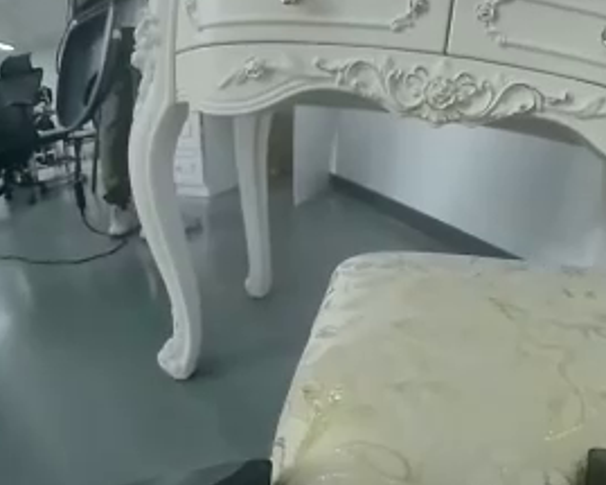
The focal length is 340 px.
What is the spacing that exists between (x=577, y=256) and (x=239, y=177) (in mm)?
1079

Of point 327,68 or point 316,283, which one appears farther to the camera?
point 316,283

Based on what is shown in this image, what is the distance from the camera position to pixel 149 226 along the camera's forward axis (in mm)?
638

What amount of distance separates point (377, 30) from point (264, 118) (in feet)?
1.64

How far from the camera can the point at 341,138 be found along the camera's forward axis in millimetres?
2315

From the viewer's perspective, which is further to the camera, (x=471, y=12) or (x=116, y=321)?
(x=116, y=321)

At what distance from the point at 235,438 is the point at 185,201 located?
1752mm

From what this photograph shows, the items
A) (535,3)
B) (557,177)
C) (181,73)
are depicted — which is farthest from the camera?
(557,177)

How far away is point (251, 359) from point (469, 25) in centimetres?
76.3

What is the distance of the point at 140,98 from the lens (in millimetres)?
571

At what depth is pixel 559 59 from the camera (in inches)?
12.87

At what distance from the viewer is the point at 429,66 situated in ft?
1.32

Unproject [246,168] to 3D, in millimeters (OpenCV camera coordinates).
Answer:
(-147, -190, 922)

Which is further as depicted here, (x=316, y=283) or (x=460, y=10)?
(x=316, y=283)

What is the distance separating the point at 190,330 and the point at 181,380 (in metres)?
0.12

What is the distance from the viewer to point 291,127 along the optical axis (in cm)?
209.2

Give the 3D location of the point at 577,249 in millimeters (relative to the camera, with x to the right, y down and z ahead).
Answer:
(892, -7, 876)

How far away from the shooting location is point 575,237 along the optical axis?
0.88 m

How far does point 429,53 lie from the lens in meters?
0.40

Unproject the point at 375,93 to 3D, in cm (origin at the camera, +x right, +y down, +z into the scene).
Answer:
(8.5, -20.0, 44.0)

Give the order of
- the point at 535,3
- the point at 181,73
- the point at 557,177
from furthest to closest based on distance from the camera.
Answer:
the point at 557,177 → the point at 181,73 → the point at 535,3

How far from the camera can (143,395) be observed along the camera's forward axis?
0.70 meters

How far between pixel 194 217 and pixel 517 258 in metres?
1.54
